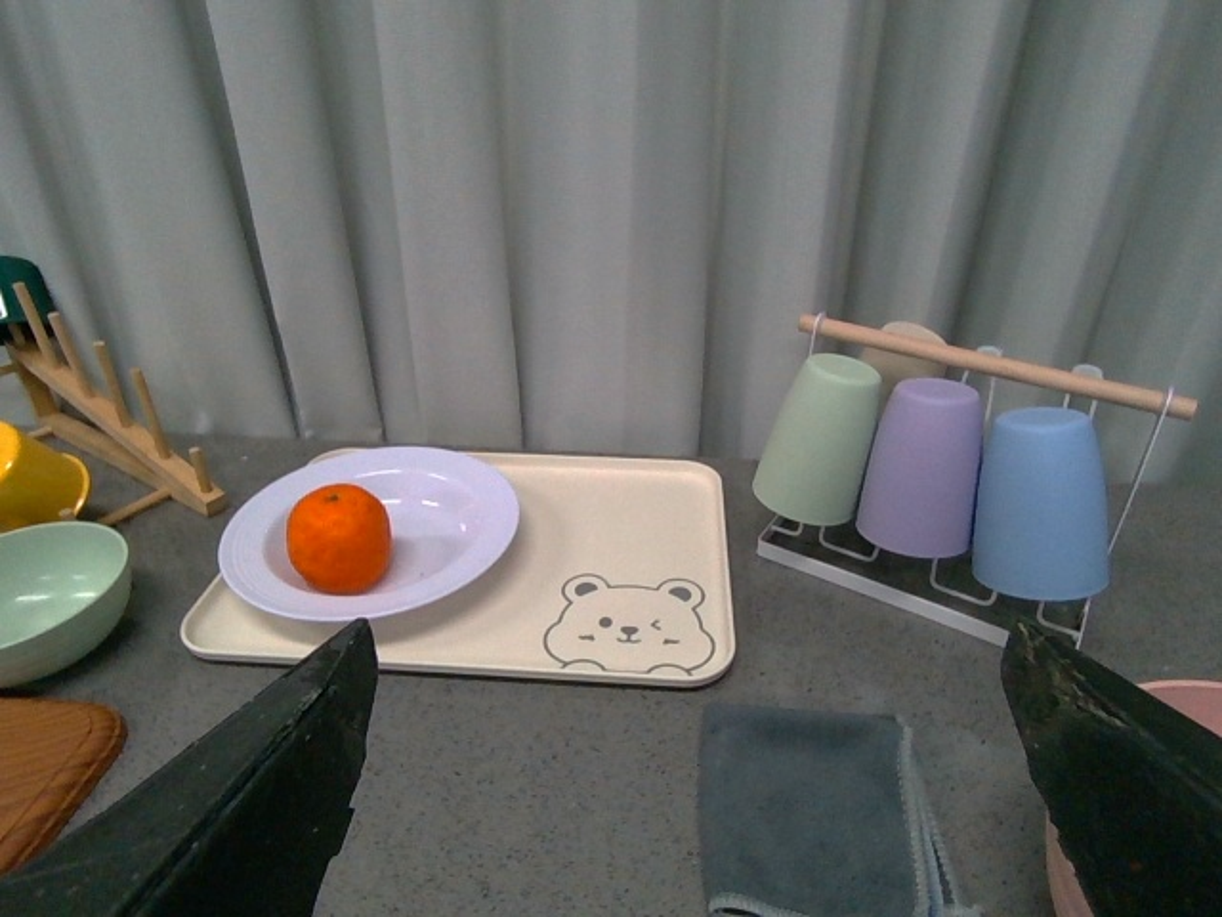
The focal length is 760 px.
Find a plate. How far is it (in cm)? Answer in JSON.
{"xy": [449, 520], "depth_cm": 64.8}
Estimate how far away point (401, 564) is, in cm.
59.7
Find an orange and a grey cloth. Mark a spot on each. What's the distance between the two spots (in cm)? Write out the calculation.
Orange: pixel (338, 535), depth ≈ 52.3 cm
Grey cloth: pixel (814, 814), depth ≈ 39.7 cm
Gap in the image plane ≈ 32.4 cm
Depth gap = 52.3 − 39.7 = 12.6 cm
Straight-line distance = √(gap in the image plane² + depth gap²) = √(32.4² + 12.6²) = 34.8 cm
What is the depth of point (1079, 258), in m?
0.622
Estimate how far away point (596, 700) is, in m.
0.477
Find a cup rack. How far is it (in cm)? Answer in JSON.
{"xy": [886, 587], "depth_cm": 55.7}
